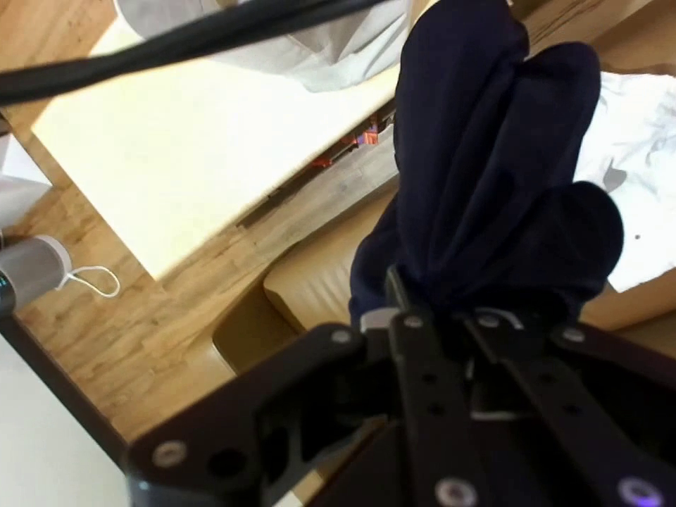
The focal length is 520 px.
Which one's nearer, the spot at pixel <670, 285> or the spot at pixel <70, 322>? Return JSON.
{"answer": "spot at pixel <670, 285>"}
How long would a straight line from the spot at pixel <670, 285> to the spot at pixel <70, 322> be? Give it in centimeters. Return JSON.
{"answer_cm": 213}
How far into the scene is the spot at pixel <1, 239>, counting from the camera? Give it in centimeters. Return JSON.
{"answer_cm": 203}
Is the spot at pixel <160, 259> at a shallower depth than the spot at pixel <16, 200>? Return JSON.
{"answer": true}
